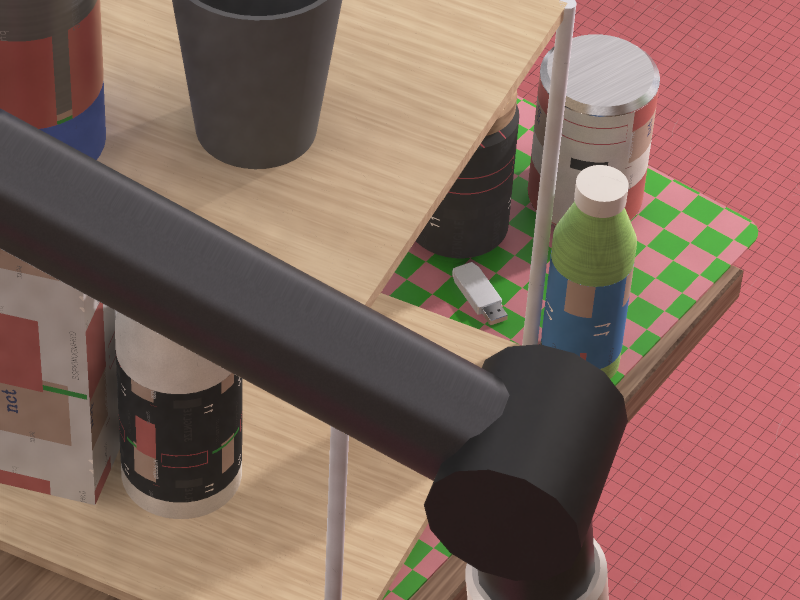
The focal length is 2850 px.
depth of the USB stick at pixel 479,292
Tell me briefly. Maybe 5.8 ft.
Quick one: depth of the can at pixel 599,117? Tell me briefly. The can at pixel 599,117 sits about 5.7 ft away.
Find the real distance, not the image one, between the can at pixel 599,117 and the USB stick at pixel 479,292. Tell me briefly. About 0.4 ft.
Estimate the distance that separates the spot at pixel 666,427 and the spot at pixel 506,115. Tell me briefly. About 3.0 ft apart.
How do the spot at pixel 666,427 and the bottle at pixel 175,425 compare, which is closer to the camera? Tell me briefly. The bottle at pixel 175,425 is in front.
